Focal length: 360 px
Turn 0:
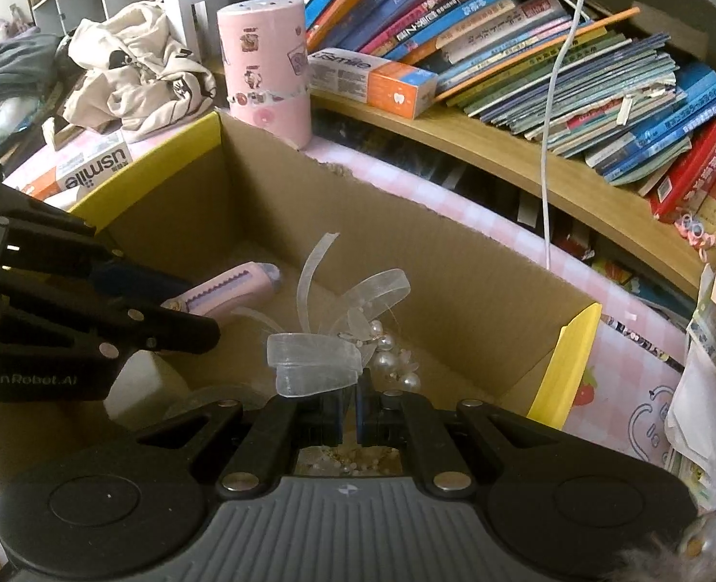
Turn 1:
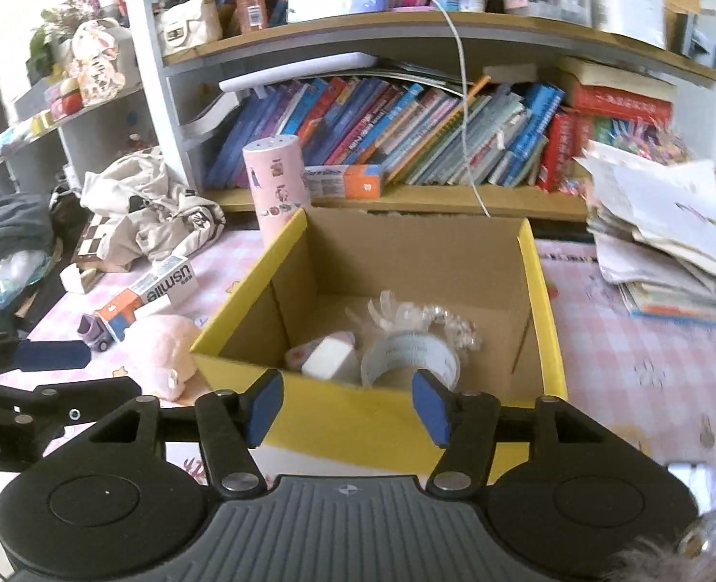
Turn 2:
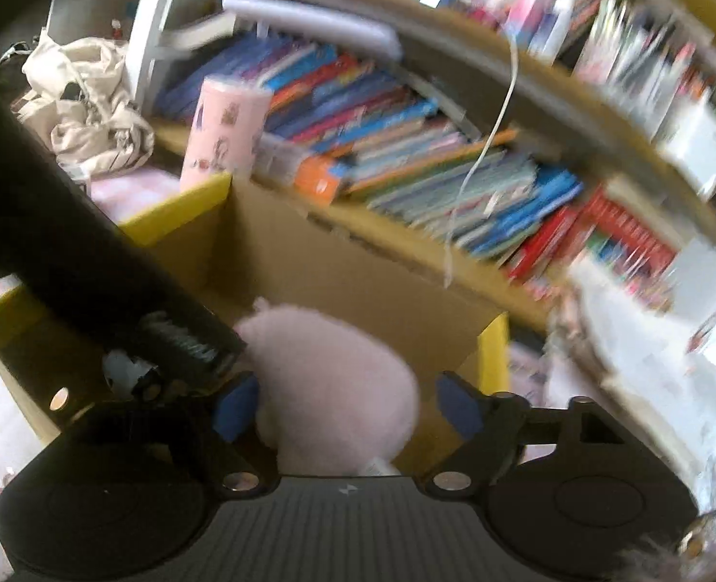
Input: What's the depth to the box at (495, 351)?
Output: ~22.6 cm
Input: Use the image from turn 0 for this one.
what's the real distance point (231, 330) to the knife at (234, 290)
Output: ~8.0 cm
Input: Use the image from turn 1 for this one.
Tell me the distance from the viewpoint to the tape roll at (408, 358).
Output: ~34.2 cm
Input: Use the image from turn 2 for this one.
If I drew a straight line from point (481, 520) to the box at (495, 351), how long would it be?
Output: ~19.3 cm
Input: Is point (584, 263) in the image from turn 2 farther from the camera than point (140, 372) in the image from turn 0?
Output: yes
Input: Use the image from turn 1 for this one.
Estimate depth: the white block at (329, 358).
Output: ~30.0 cm
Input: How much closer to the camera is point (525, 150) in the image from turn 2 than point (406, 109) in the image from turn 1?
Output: 9.2 cm
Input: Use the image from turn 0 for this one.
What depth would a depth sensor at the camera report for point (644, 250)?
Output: ~26.7 cm
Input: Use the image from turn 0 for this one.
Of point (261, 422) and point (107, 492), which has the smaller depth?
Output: point (107, 492)
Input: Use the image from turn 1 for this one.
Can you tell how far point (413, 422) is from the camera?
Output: ~20.3 cm
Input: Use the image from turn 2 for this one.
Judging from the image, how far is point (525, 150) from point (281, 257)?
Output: ~36.3 cm
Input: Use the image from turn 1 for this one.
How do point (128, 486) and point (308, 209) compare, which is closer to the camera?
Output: point (128, 486)
